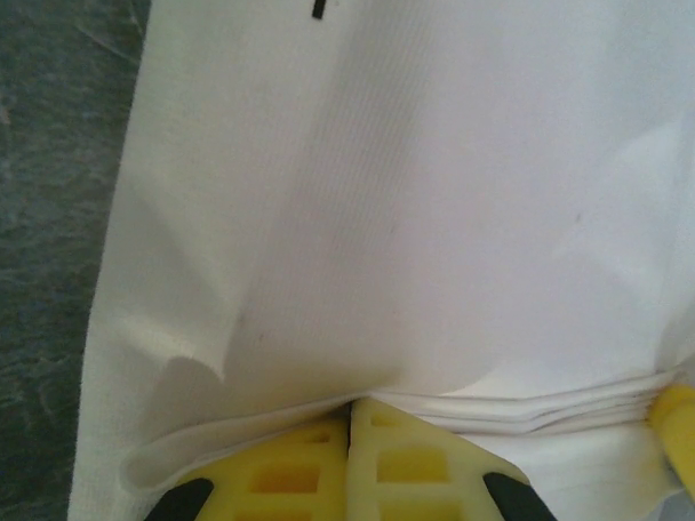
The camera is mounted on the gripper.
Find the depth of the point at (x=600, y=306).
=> 125 mm
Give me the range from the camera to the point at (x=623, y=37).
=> 98 mm
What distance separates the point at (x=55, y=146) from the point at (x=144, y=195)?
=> 12 mm
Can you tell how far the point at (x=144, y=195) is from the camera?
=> 63 mm
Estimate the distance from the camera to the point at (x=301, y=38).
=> 67 mm
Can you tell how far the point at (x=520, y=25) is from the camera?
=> 85 mm
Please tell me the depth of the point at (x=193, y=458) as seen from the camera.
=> 81 mm
